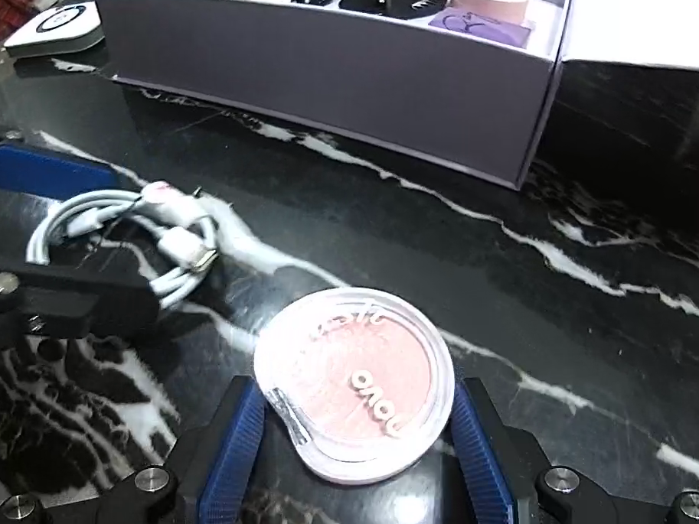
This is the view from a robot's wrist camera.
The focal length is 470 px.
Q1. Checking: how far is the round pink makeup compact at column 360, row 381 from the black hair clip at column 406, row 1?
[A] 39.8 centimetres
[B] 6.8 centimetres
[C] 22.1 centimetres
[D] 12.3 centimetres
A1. [C]

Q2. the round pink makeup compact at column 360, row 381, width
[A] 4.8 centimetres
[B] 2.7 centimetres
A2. [A]

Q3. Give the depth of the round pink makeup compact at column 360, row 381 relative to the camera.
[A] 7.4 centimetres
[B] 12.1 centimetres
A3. [B]

